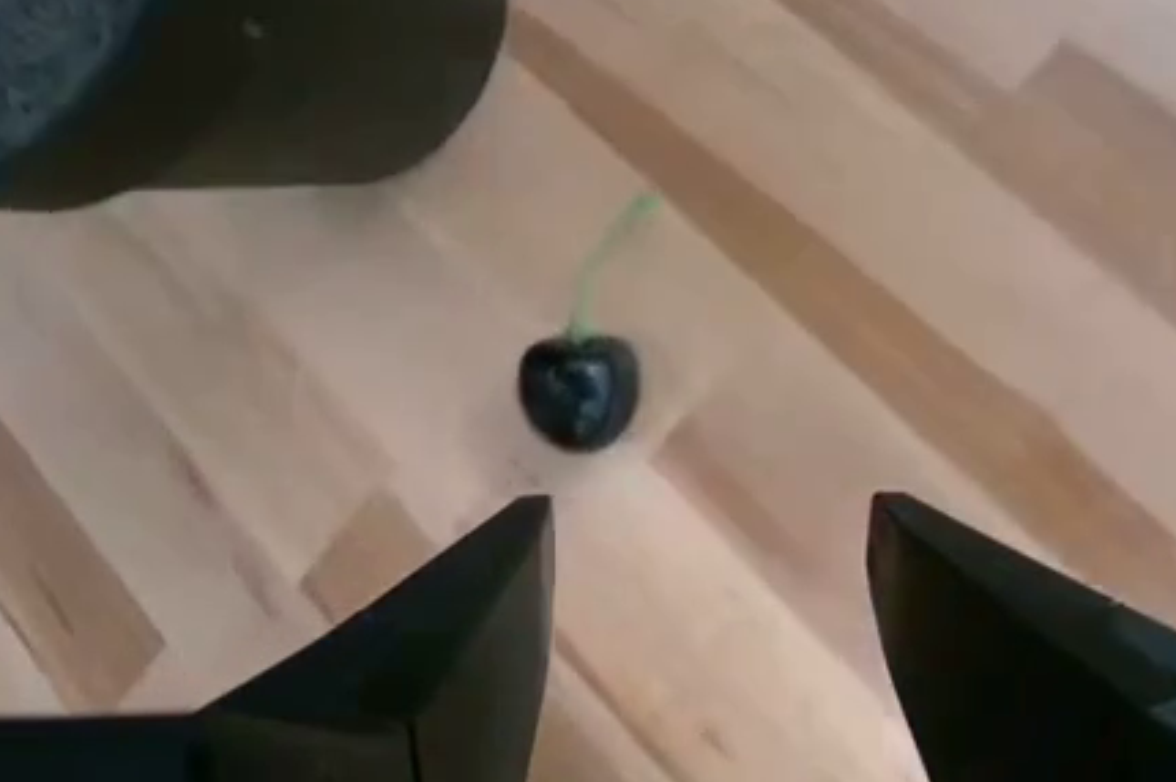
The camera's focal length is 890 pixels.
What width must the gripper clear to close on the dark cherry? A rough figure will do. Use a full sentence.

The dark cherry is approximately 1 inch in width.

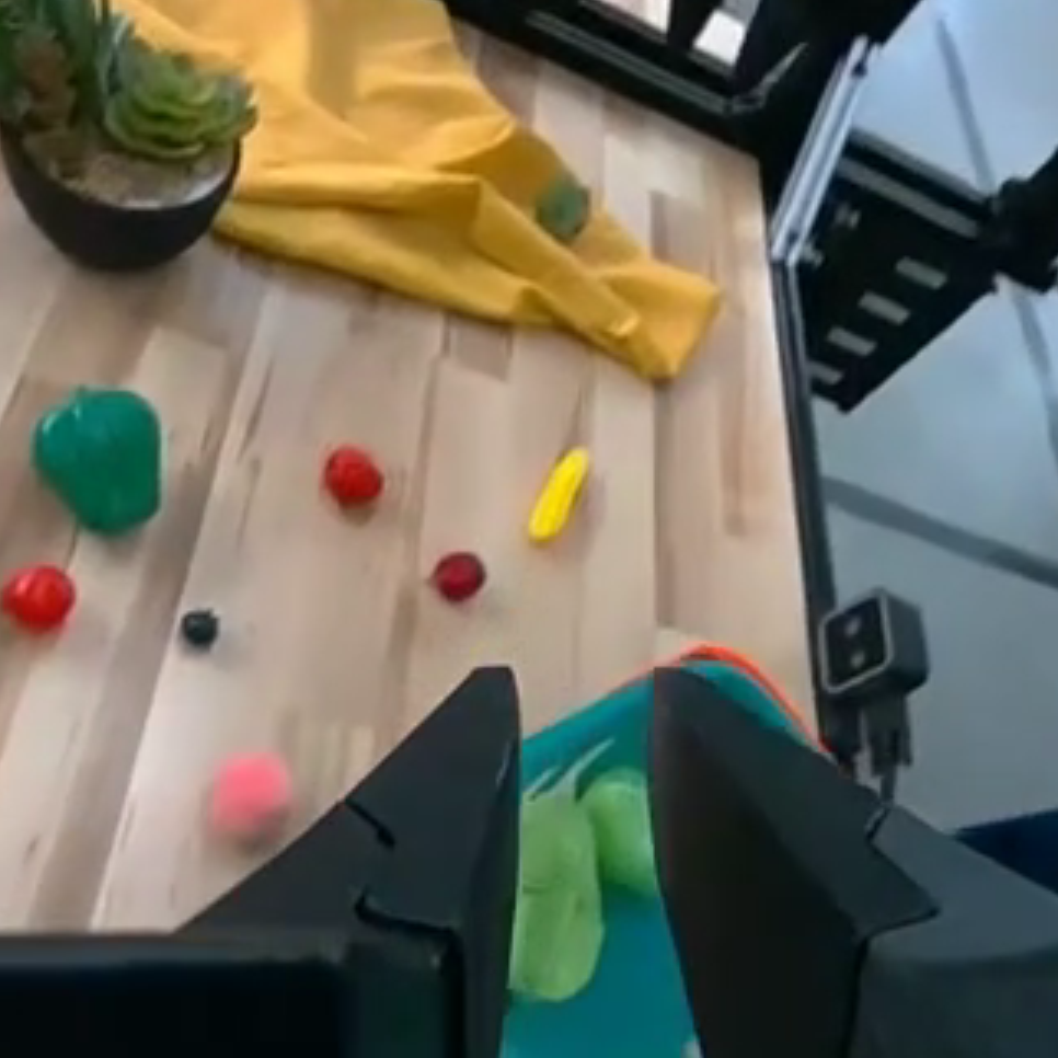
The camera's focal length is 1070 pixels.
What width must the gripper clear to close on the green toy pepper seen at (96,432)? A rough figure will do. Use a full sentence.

The green toy pepper seen at (96,432) is approximately 2 inches in width.

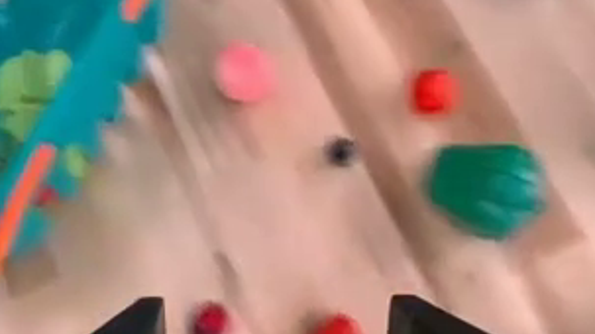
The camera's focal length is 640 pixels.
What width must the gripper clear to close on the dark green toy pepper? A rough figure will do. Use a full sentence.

The dark green toy pepper is approximately 2 inches in width.

